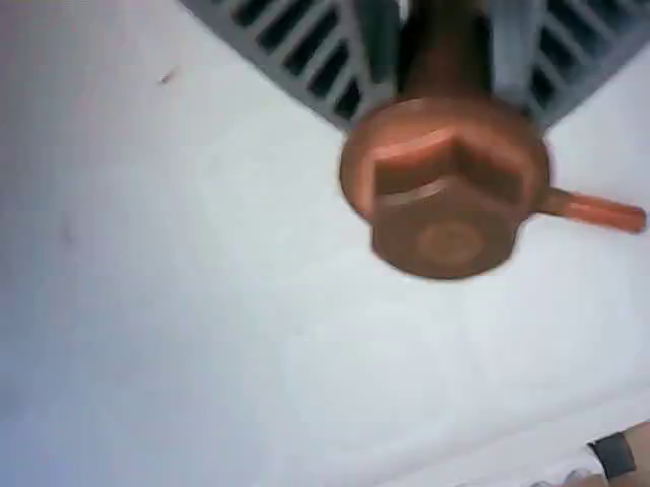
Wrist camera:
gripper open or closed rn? Partly closed, around a part.
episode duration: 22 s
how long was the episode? 22 s
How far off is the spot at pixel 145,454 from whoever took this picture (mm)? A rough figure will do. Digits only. 303
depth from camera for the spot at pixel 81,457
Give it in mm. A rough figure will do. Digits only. 303
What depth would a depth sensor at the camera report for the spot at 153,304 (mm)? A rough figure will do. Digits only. 322
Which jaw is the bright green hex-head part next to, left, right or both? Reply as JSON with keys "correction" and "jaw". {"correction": "the hex-head part is orange-brown, not bright green", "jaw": "both"}
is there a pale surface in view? Yes, there is.
